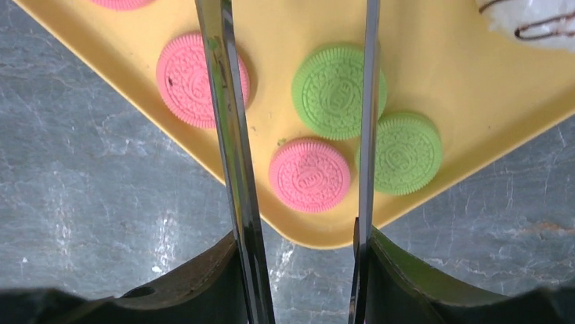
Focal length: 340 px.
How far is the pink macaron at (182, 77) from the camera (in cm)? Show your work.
Real span ≈ 4.0 cm
Edges: (176, 37), (189, 123)
Apparent span = √((189 - 176)² + (123 - 37)²) = 87 px
Distance from the camera = focal length · real span / apparent span = 340 · 4.0 / 87 = 15.6 cm
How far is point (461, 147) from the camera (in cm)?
17.6
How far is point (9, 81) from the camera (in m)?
0.173
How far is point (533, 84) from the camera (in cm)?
15.7
